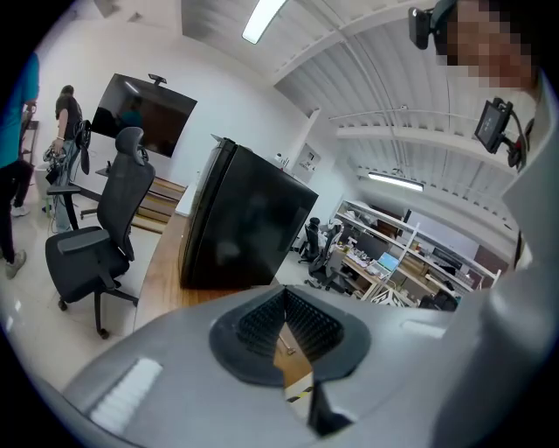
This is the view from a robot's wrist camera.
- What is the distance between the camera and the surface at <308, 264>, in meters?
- Around 2.906 m
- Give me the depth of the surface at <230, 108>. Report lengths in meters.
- Around 1.368 m
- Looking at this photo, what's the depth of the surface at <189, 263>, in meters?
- Around 0.337 m
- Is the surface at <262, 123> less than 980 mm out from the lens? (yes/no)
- No
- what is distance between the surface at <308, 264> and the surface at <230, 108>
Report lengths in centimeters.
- Around 320.8 cm
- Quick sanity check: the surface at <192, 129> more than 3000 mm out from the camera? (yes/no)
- No
